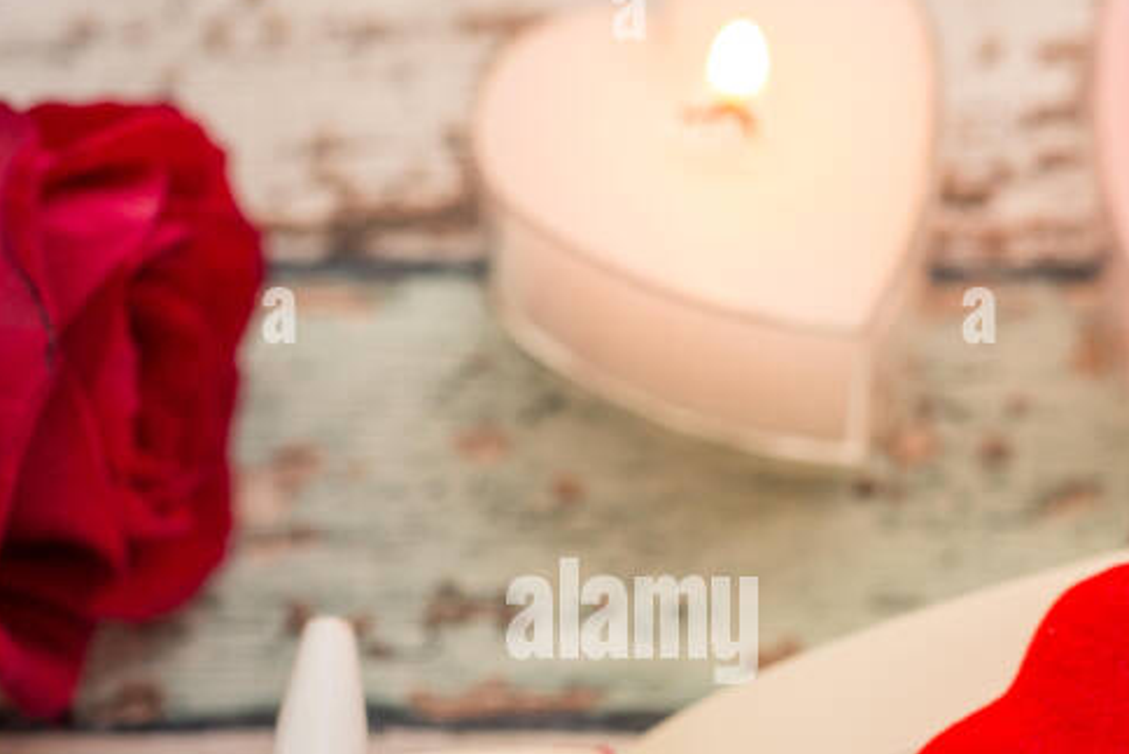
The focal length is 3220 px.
<question>Estimate the camera's range to the white candle located at (719, 197). Report lengths in centimetres. Reply in plain English.</question>
<answer>Relative to the camera, the white candle located at (719, 197) sits at a depth of 30.1 cm.</answer>
<question>The rose bud located at (15, 372) is how far from the camera, in centimetres? Reply in plain English.</question>
<answer>The depth of the rose bud located at (15, 372) is 26.1 cm.</answer>
